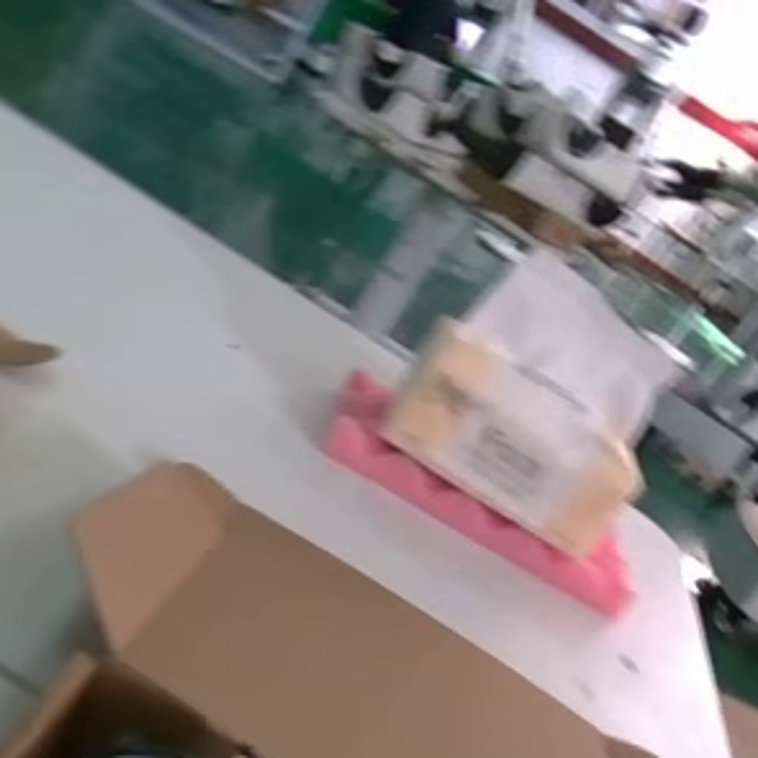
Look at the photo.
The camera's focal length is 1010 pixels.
The physical width of the tissue box near [476, 417] comes out to 8.4 cm.
At its longest, the tissue box near [476, 417] measures roughly 15.7 cm.
